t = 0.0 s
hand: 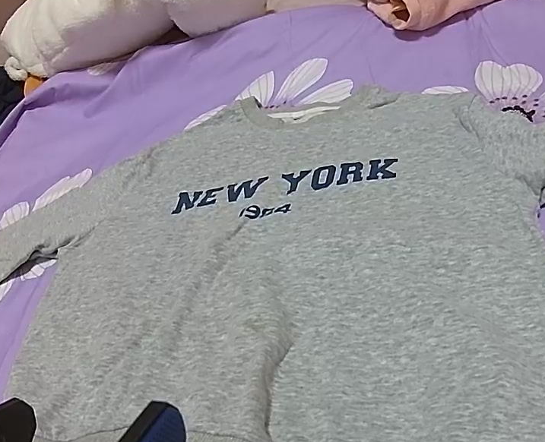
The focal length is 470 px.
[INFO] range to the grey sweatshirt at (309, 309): 29.9 cm
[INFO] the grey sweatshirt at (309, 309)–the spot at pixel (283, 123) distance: 27.0 cm
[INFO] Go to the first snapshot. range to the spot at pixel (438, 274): 28.2 cm
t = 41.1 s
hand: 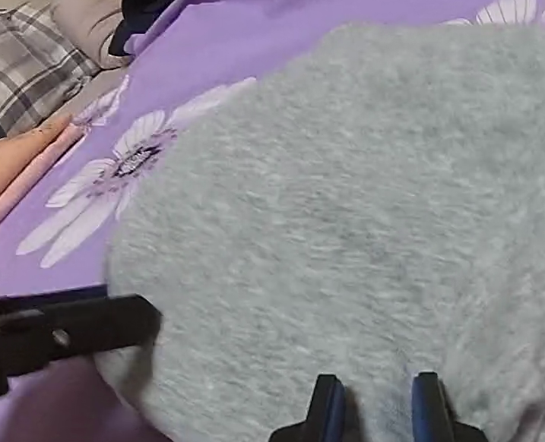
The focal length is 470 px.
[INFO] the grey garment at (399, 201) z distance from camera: 14.5 cm
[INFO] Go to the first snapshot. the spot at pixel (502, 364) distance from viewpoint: 21.4 cm
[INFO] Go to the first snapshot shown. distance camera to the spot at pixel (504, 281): 25.7 cm
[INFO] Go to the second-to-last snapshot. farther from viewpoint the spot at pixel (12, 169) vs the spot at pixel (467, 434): the spot at pixel (12, 169)
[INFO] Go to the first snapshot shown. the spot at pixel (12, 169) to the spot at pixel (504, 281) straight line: 72.3 cm
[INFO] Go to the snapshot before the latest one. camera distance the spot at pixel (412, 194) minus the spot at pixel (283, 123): -16.0 cm
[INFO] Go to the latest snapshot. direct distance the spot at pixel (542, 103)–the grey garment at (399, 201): 6.1 cm
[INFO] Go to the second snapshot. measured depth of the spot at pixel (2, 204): 50.5 cm
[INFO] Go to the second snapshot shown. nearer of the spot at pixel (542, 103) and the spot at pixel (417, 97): the spot at pixel (542, 103)
